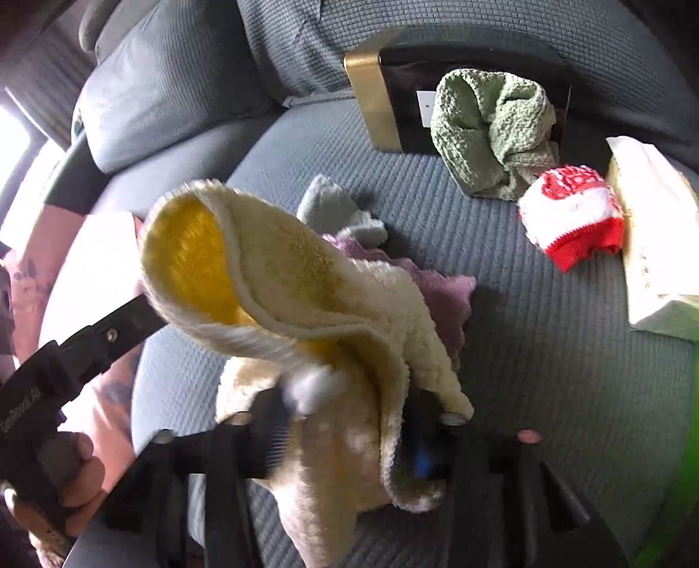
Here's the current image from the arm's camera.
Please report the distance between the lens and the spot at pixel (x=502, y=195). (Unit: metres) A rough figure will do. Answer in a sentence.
The spot at pixel (x=502, y=195) is at a depth of 0.14 metres.
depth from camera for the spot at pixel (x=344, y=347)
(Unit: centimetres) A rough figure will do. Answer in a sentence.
Looking through the camera, the spot at pixel (x=344, y=347) is about 9 centimetres away.
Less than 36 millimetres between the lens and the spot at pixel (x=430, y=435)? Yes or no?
no
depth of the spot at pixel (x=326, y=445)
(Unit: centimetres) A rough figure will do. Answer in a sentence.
Measured from the camera, the spot at pixel (x=326, y=445) is 8 centimetres away.
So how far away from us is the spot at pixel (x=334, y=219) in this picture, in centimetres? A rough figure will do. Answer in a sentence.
The camera sees the spot at pixel (x=334, y=219) at a depth of 17 centimetres.
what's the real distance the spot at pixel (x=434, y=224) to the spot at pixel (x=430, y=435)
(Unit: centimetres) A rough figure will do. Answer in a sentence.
The Euclidean distance from the spot at pixel (x=434, y=224) to the spot at pixel (x=430, y=435) measures 12 centimetres.
